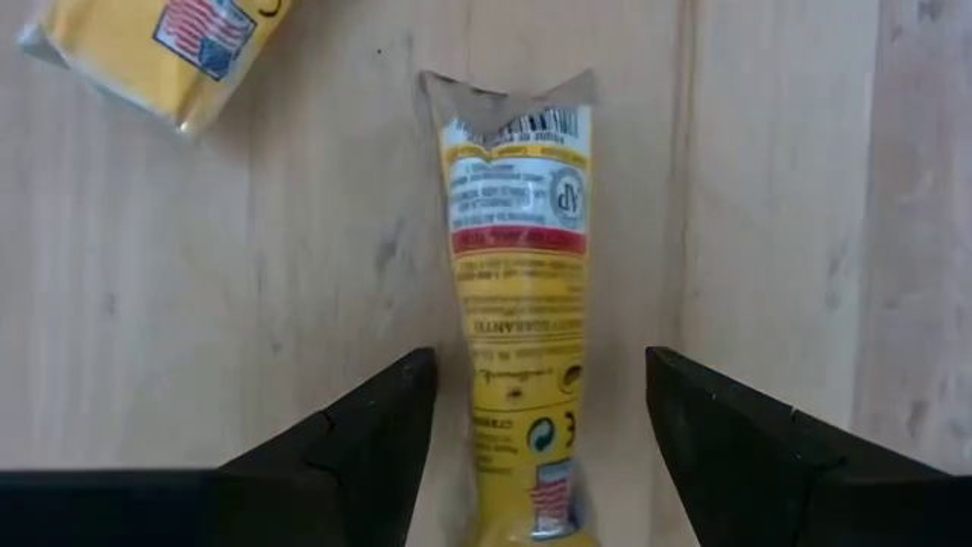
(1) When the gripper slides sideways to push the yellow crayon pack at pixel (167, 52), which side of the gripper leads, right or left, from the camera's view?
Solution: left
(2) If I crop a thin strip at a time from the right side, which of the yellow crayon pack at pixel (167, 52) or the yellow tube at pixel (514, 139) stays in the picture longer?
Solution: the yellow crayon pack
